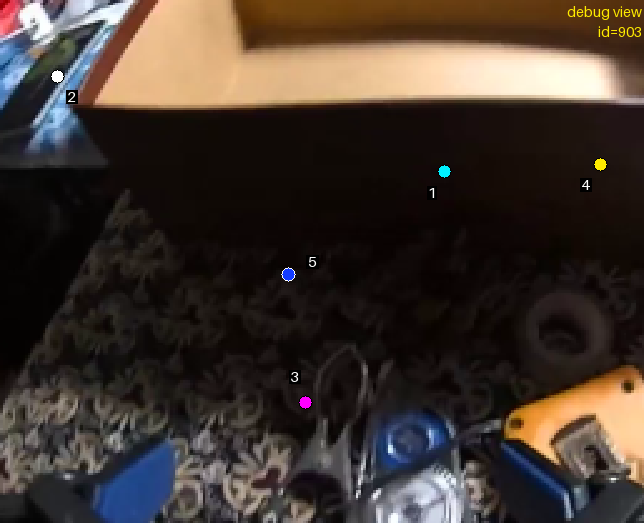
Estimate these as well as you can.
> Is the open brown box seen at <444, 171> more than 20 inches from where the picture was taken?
no
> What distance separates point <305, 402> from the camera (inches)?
Looking through the camera, point <305, 402> is about 9.2 inches away.
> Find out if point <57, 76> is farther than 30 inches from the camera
no
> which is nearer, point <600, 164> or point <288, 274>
Of point <600, 164> and point <288, 274>, the shallower in depth is point <600, 164>.
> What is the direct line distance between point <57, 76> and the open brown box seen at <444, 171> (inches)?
The open brown box seen at <444, 171> lies at a distance from point <57, 76> of about 16.6 inches.
